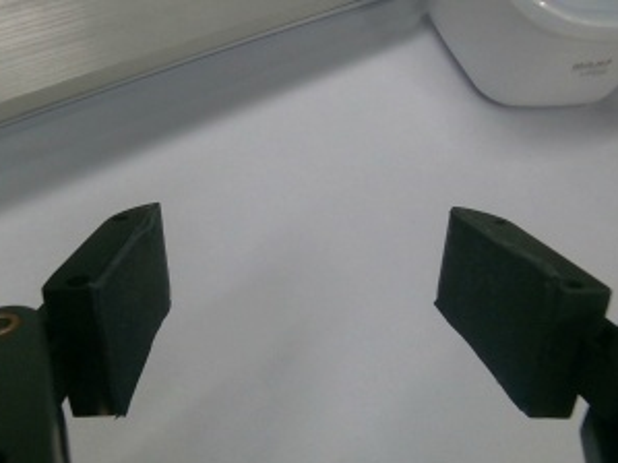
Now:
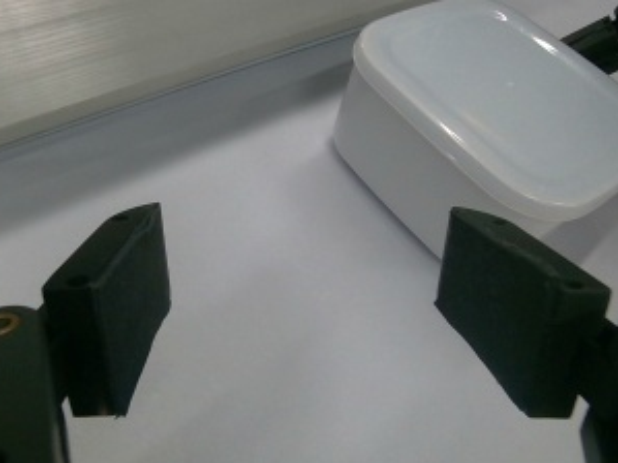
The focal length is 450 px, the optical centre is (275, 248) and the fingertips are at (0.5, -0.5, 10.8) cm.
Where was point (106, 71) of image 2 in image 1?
[63, 58]
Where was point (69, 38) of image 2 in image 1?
[22, 23]
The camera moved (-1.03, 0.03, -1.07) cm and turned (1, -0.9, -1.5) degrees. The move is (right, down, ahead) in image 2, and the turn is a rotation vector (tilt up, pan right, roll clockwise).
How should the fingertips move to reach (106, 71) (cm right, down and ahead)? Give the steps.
Same point in image 1: (63, 58)
Lens distortion: small
Without the rotation = (63, 58) rotated by (-1, 0.9, 1.5) degrees = (78, 63)
Parallax in x = 78 − 106 = -28 px
Pixels from centre = 78 − 275 = -197 px
Depth = (focal length × move right − pixels from centre × move ahead) / parallax = (450 × (-1.03) − (-197) × (-1.07)) / (-28) = (-463.5 − 210.79) / (-28) = -674.29 / (-28) = 24.1 cm
Right of the camera = (x − centre x) × depth / focal length = (106 − 275) × 24.1 / 450 = -9.1 cm
Down from the camera = (y − centre y) × depth / focal length = (71 − 248) × 24.1 / 450 = -9.5 cm
Offset = (right, down, depth) − fingertips = (-9.1, -9.5, 24.1) − (0.5, -0.5, 10.8) = (-9.6, -9.0, 13.3) cm
Between the fingers? no
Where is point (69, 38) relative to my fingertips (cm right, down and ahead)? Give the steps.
Same point in image 1: (22, 23)
Lens distortion: small
Without the rotation = (22, 23) rotated by (-1, 0.9, 1.5) degrees = (39, 28)
Parallax in x = 39 − 69 = -30 px
Pixels from centre = 39 − 275 = -236 px
Depth = (focal length × move right − pixels from centre × move ahead) / parallax = (450 × (-1.03) − (-236) × (-1.07)) / (-30) = (-463.5 − 252.52) / (-30) = -716.02 / (-30) = 23.9 cm
Right of the camera ≈ -11.0 cm
Down from the camera ≈ -11.3 cm
Offset = (right, down, depth) − fingertips = (-11.0, -11.3, 23.9) − (0.5, -0.5, 10.8) = (-11.5, -10.8, 13.1) cm
Between the fingers? no
